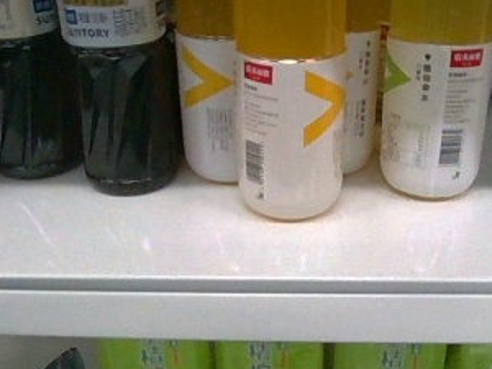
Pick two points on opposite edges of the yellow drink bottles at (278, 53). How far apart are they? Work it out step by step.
Actual size ≈ 5.9 cm
Endpoints: (238, 53), (345, 53)
Size in the image = 345 - 238 = 107 px
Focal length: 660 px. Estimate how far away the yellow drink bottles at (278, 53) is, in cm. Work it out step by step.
Distance from the camera = focal length · actual size / size in the image = 660 · 5.9 / 107 = 36.4 cm
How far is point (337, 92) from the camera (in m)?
0.370
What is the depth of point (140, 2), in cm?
38.0
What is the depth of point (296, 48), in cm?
34.9
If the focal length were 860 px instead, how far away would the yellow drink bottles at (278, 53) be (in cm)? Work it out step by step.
Distance from the camera = focal length · actual size / size in the image = 860 · 5.9 / 107 = 47.4 cm
